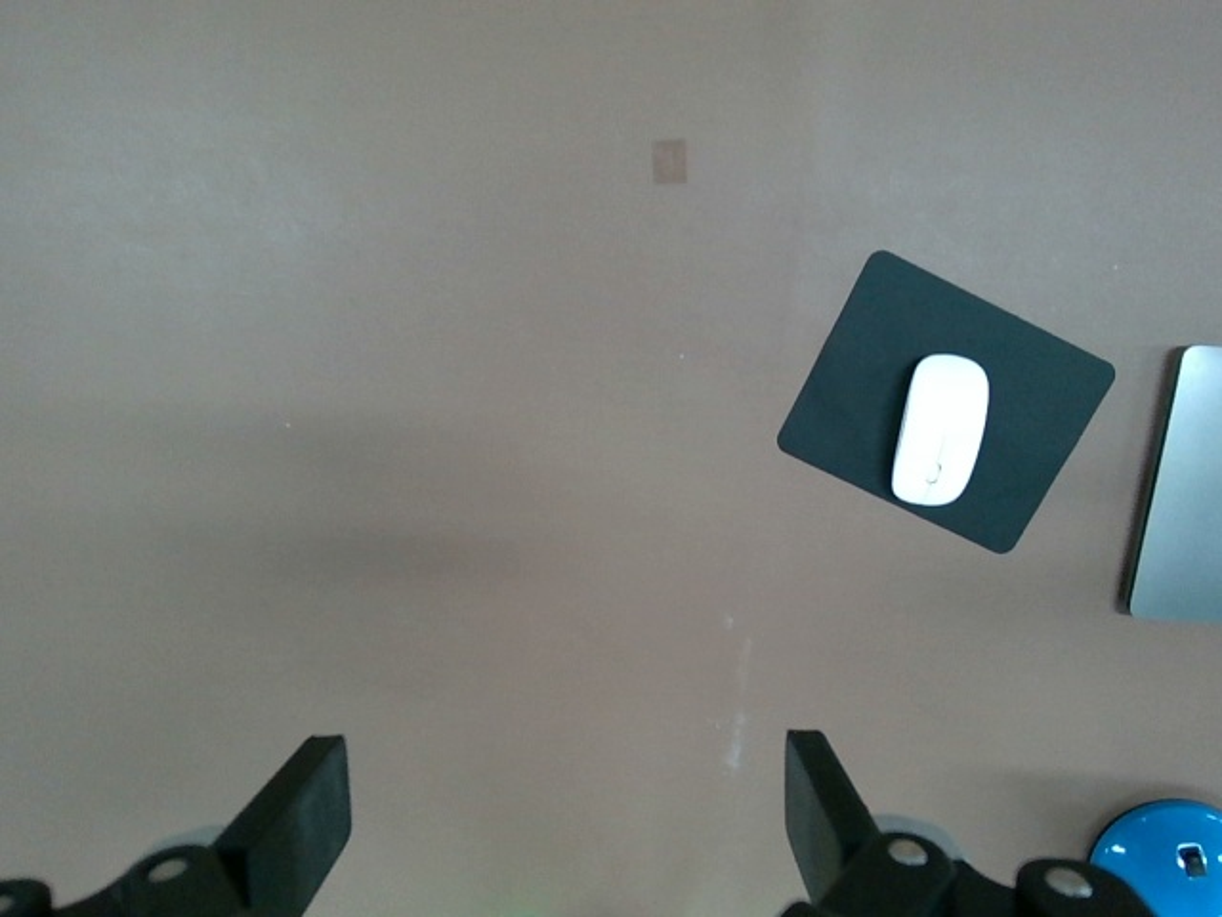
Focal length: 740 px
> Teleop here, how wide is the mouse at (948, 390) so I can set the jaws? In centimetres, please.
Edge to edge, the mouse at (948, 390) spans 5.9 centimetres.
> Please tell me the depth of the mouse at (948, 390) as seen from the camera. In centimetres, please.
The distance between the lens and the mouse at (948, 390) is 52.9 centimetres.
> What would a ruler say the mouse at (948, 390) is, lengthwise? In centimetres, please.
The estimate for the length of the mouse at (948, 390) is 11.1 centimetres.
